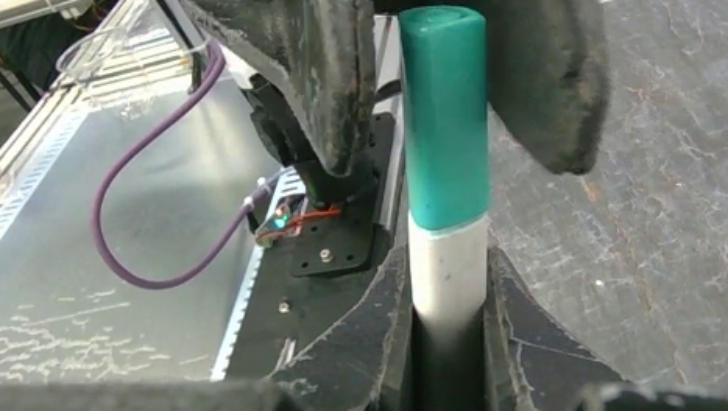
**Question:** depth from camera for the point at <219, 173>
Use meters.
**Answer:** 0.727 meters

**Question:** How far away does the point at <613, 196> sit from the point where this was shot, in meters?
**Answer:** 0.499 meters

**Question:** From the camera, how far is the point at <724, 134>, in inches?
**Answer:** 19.6 inches

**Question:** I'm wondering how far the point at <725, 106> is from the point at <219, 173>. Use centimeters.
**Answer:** 49.4 centimeters

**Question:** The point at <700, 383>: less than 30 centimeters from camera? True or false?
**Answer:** false

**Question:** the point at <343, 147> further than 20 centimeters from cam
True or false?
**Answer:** false

